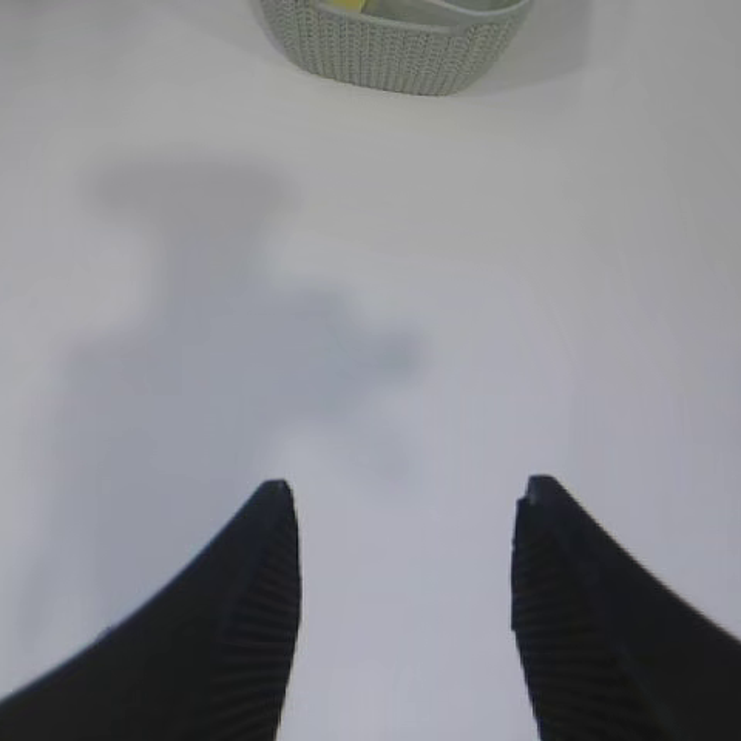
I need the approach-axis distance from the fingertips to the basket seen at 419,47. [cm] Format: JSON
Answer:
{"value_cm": 31.2}
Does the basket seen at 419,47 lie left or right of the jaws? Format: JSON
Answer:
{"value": "right"}
